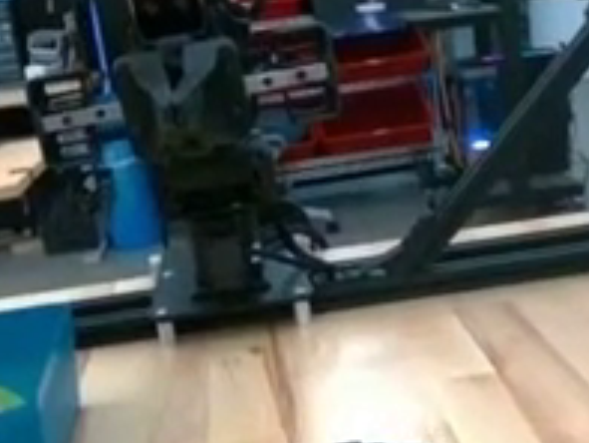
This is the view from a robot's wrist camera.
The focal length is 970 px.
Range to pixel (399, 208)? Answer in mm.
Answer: The depth is 4011 millimeters.
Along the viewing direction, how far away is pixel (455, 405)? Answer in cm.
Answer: 56.5 centimeters, roughly.
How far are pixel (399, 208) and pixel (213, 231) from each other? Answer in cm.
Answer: Just about 330.1 centimeters.
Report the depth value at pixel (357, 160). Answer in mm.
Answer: 4211 millimeters or so.
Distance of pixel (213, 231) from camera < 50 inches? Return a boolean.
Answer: True
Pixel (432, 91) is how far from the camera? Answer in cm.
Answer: Pixel (432, 91) sits about 422.3 centimeters away.
